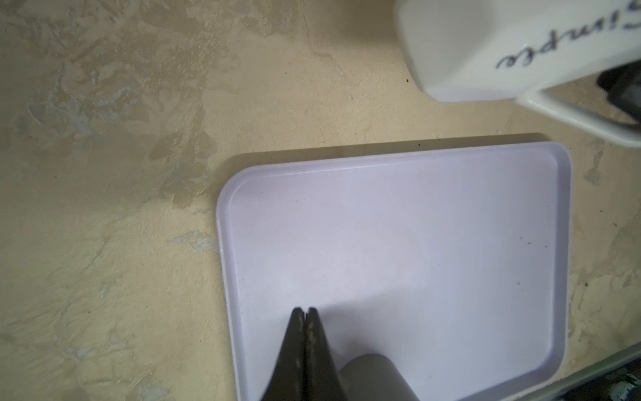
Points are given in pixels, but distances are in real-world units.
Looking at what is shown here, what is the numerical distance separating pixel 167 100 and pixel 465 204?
285 mm

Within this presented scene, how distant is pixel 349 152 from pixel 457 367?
250 mm

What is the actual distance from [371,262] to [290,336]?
14.6 centimetres

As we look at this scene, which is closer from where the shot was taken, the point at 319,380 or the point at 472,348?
the point at 319,380

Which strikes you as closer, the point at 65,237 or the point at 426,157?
the point at 65,237

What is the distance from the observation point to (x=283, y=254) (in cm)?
19.2

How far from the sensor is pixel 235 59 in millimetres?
174

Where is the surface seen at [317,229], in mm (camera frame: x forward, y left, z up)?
(197, -7, -28)

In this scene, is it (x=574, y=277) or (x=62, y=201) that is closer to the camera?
(x=62, y=201)

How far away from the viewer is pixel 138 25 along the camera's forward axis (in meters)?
0.158

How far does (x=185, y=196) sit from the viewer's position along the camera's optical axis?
6.79 inches

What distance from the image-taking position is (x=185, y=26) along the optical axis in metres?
0.165

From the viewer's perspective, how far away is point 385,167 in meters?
0.208

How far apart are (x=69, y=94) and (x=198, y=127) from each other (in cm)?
8.2

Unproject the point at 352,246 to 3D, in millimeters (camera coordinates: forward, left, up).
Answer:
(206, -39, -45)

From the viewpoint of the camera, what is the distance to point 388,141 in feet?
0.689

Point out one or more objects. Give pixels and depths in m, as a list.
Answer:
- lavender tray [416,225]: 0.221 m

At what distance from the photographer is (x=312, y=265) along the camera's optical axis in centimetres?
19.8
